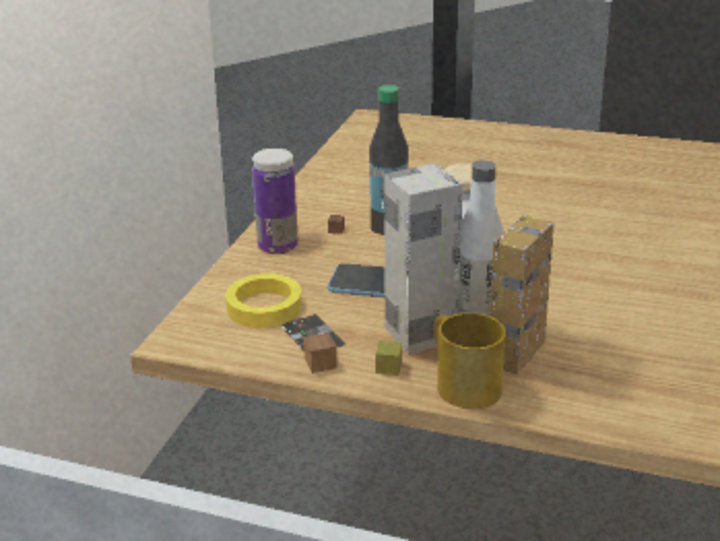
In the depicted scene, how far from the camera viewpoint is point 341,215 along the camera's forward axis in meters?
1.537

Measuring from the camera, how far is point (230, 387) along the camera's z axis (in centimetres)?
122.6

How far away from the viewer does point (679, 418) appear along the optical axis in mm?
1129

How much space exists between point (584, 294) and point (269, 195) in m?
0.469

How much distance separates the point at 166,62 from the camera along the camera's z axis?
1.887 m

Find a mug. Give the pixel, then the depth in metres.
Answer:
(469,368), 1.120 metres

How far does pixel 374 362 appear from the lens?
48.45 inches

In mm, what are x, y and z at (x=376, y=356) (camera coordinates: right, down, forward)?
(20, 103, 1197)

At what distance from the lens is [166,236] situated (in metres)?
1.999

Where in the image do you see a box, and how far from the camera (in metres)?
[522, 288], 1.143 metres

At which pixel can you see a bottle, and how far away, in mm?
(384, 153), 1456 mm

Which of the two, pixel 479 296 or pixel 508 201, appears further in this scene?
pixel 508 201

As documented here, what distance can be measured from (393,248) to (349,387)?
0.176m

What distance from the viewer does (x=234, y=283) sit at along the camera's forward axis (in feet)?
4.445

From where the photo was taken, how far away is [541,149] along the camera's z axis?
1814mm

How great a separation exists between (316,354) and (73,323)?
68.5cm

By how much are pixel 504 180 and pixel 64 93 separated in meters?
0.757

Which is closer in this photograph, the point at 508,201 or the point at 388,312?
the point at 388,312

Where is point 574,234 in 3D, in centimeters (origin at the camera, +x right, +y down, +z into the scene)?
(33.2, -5.6, 151.9)

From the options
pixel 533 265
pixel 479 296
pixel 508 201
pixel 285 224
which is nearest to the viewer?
pixel 533 265
